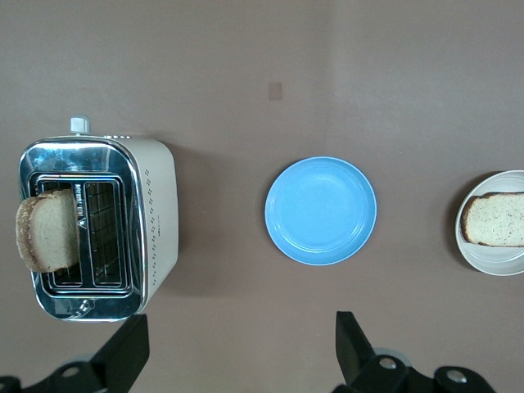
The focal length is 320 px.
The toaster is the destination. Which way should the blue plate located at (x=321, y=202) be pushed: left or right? left
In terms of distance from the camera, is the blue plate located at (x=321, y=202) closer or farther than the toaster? farther
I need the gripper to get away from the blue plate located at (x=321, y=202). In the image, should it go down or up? down
